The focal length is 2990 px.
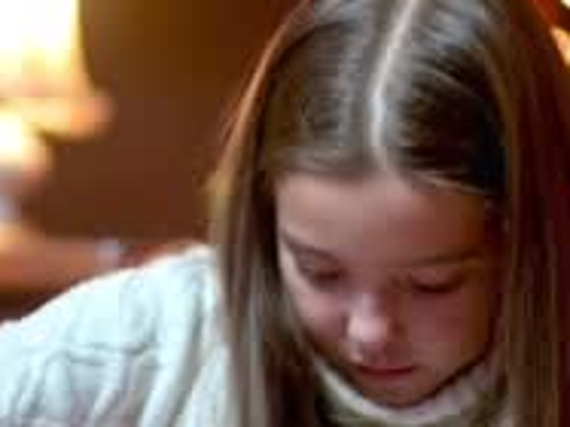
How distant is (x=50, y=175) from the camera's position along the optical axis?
3138 millimetres

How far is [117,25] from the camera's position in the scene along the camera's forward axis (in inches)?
123

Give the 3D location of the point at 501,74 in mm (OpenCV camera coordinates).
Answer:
(117, -75, 1625)

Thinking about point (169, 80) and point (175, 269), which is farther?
point (169, 80)

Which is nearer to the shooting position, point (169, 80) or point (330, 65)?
point (330, 65)

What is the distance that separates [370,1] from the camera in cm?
166

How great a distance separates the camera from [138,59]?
313 centimetres

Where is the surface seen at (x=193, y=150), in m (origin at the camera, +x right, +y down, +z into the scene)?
(-0.10, -0.07, 3.13)

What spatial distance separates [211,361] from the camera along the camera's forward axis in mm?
1788

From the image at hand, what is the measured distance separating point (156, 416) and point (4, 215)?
0.97 meters

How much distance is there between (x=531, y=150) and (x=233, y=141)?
18cm

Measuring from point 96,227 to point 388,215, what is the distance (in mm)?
1594

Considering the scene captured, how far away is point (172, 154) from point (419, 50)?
152cm

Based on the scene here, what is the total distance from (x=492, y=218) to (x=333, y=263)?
0.31 ft

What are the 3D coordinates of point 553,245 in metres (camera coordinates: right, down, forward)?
(0.15, 0.02, 1.63)

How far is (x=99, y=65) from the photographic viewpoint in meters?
3.13

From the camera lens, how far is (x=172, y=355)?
1789 millimetres

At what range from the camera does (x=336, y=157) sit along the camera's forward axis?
5.22ft

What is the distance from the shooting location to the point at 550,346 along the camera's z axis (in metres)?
1.65

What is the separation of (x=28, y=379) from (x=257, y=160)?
0.64ft
